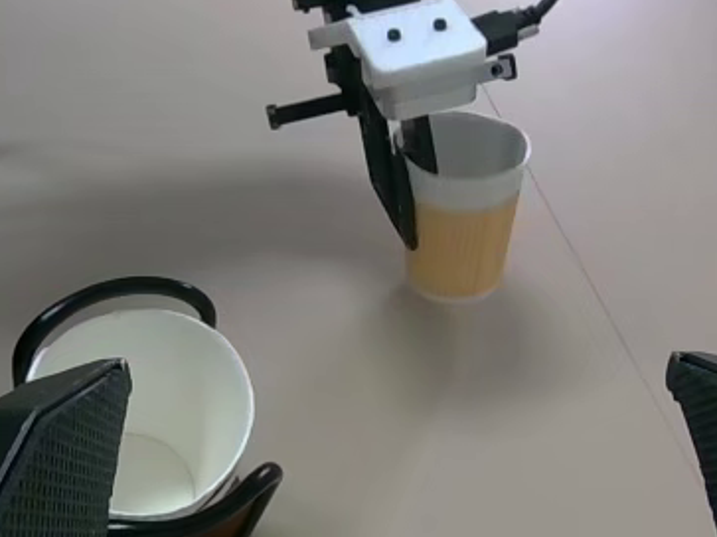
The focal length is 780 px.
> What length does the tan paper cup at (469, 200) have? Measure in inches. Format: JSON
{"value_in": 4.1}
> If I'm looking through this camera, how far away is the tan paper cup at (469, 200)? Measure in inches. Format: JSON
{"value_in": 15.4}
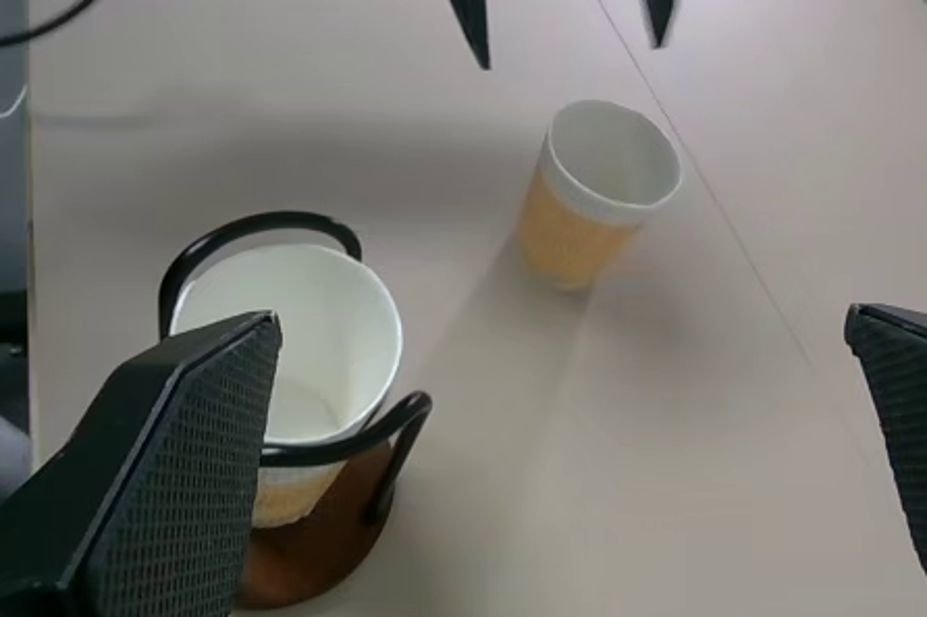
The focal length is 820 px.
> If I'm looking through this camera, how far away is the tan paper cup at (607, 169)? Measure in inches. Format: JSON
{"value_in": 17.4}
